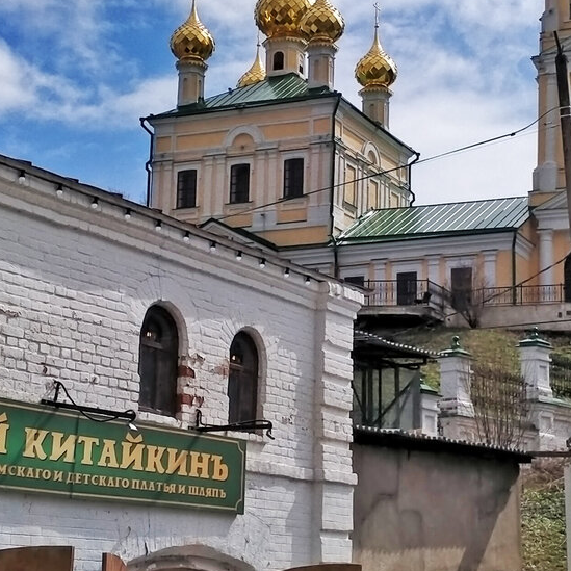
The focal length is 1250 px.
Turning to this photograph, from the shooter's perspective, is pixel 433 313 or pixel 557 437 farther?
pixel 433 313

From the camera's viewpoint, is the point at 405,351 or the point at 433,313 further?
the point at 433,313

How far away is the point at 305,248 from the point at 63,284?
38575 millimetres

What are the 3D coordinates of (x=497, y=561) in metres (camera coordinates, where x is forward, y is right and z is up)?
(18.85, 3.24, -4.20)

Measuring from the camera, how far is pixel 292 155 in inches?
1898

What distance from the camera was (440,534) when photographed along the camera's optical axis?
1766 centimetres

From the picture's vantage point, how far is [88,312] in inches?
408

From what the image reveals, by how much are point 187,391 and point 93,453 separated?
134 cm

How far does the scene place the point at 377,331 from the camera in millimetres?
39166

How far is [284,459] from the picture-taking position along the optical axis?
1208 cm

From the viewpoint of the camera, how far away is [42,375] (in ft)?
32.3

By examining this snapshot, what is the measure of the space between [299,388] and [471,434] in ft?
43.3

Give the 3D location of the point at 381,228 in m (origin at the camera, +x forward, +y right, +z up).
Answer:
(49.15, 3.73, 2.21)

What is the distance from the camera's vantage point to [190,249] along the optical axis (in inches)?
447

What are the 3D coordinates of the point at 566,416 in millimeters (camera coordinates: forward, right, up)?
(26702, 6023, -2809)

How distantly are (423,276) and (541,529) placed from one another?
26400 mm

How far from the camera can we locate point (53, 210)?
1016 cm

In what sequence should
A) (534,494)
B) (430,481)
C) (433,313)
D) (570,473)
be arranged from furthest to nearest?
(433,313)
(534,494)
(430,481)
(570,473)

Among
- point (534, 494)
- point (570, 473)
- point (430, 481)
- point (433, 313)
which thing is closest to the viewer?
point (570, 473)

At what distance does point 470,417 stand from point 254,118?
2585cm

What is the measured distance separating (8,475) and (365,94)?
4636cm

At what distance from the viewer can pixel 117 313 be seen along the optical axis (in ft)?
34.8

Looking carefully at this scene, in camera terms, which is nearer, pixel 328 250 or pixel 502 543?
pixel 502 543
